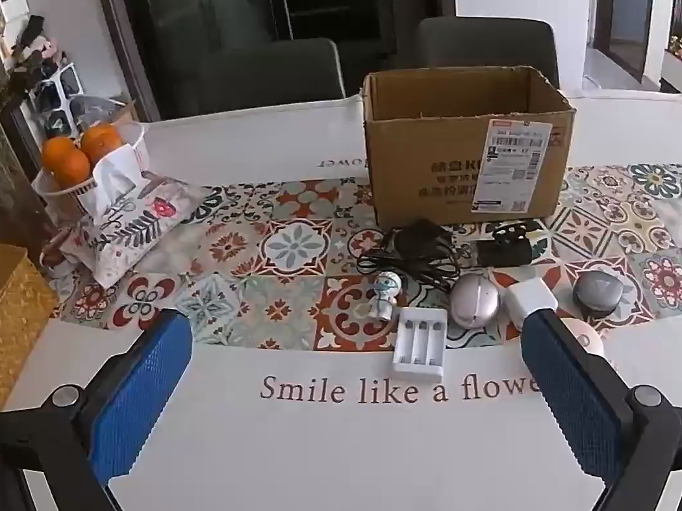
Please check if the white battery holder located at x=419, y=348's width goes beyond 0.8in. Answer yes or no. yes
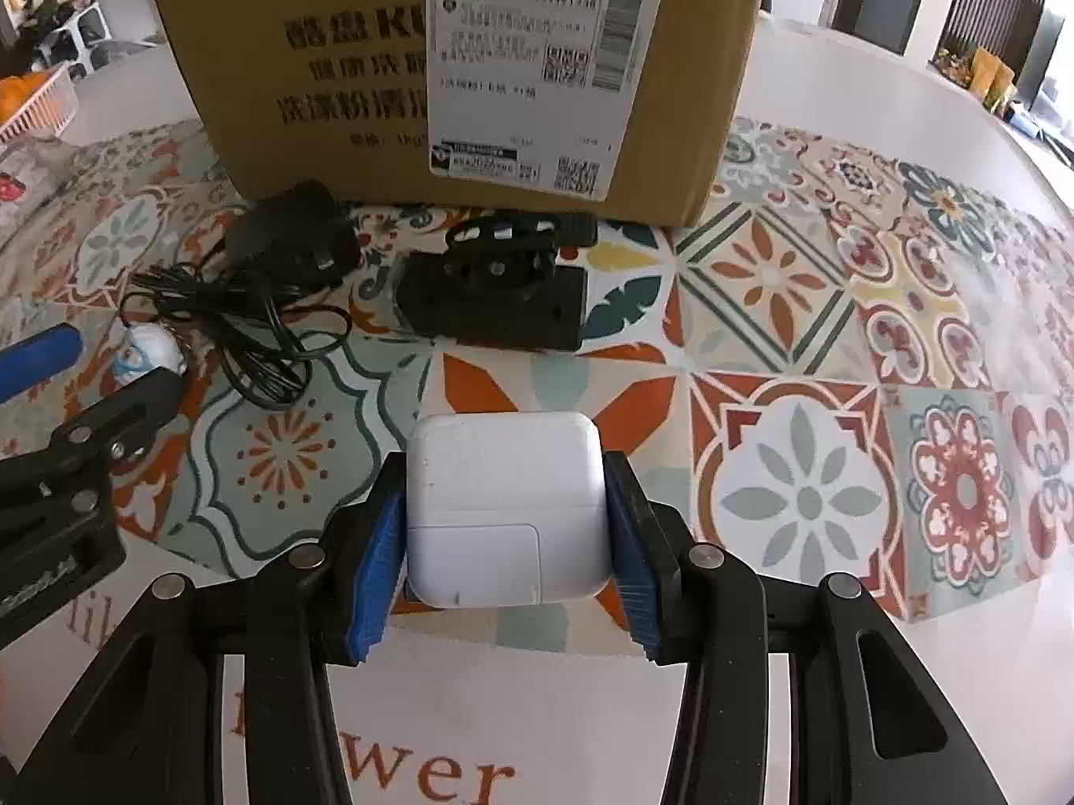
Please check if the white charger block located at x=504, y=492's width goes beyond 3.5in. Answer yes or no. no
